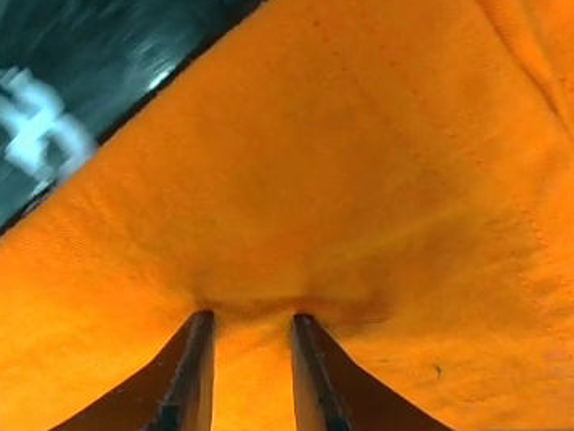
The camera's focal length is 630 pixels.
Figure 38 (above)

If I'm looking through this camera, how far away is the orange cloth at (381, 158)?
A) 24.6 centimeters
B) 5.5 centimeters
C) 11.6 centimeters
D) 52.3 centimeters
C) 11.6 centimeters

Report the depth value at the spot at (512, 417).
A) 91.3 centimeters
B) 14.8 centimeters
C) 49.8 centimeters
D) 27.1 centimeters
B) 14.8 centimeters

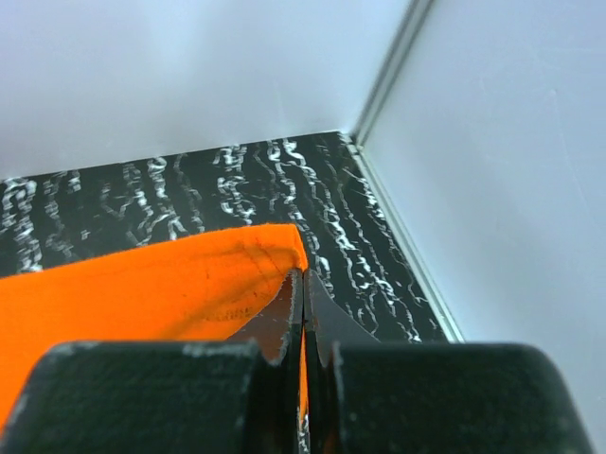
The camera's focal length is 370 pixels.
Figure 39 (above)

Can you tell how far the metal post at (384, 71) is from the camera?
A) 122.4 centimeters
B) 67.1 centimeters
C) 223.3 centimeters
B) 67.1 centimeters

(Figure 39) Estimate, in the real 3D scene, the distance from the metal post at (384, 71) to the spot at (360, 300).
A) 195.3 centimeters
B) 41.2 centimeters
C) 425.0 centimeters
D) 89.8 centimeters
B) 41.2 centimeters

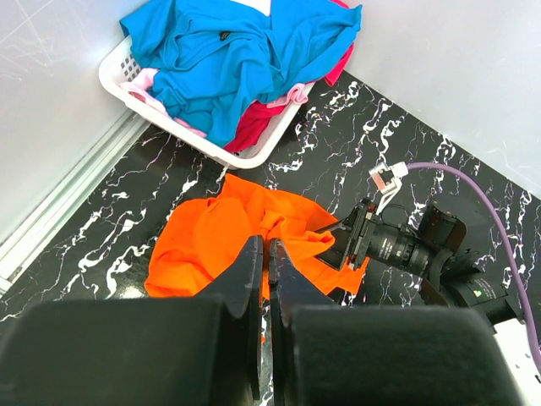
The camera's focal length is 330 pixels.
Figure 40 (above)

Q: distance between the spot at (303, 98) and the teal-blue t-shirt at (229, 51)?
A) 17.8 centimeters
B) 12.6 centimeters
B) 12.6 centimeters

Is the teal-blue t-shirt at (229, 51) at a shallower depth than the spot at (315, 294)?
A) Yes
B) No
B) No

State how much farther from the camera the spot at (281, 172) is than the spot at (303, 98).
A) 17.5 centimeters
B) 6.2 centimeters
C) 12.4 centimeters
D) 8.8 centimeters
D) 8.8 centimeters

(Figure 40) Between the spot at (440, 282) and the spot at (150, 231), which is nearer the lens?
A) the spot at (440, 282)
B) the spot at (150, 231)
A) the spot at (440, 282)

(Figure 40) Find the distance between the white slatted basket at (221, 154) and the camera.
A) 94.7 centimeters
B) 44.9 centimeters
B) 44.9 centimeters

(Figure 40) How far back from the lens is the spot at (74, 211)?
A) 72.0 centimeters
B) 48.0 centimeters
B) 48.0 centimeters

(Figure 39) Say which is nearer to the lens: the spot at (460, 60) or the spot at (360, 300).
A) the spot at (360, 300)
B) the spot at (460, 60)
B) the spot at (460, 60)

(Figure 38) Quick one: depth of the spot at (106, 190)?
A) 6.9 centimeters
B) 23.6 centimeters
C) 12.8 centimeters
C) 12.8 centimeters

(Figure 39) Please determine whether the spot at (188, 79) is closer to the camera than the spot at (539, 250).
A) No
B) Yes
A) No

